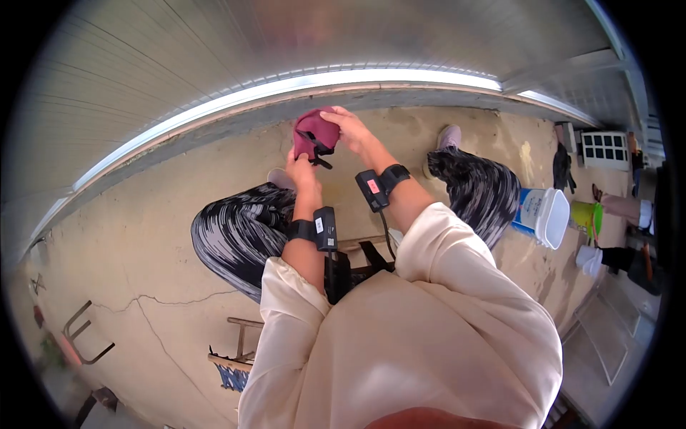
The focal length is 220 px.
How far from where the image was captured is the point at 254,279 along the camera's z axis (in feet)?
1.18

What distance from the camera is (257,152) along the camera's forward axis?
0.70 m

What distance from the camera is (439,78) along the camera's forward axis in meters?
0.48

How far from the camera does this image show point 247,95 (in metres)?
0.45

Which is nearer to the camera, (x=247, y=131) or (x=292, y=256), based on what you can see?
(x=292, y=256)

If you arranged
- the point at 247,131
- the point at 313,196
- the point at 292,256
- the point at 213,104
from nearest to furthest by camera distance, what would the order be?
1. the point at 292,256
2. the point at 313,196
3. the point at 213,104
4. the point at 247,131

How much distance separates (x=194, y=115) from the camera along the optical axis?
0.44m

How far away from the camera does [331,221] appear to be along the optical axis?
0.35 meters

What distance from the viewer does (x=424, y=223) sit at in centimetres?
31.1

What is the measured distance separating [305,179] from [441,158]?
468 mm

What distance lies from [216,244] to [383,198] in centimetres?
27.6

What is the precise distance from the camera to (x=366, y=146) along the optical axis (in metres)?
0.40

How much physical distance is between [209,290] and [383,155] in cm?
83.1

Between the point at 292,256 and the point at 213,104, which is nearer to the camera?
the point at 292,256

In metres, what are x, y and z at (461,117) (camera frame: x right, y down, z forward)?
(0.520, -0.410, 0.738)

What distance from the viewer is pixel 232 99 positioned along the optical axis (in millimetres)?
448

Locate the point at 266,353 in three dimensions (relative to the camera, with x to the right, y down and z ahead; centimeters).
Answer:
(-8.7, 17.0, 22.6)

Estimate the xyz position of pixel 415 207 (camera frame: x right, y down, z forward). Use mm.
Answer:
(125, -14, 331)

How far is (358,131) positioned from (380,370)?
38.4 centimetres

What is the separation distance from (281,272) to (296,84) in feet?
1.41

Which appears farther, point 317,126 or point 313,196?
point 317,126

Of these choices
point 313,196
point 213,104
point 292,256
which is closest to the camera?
point 292,256

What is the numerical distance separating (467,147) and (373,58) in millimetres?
515
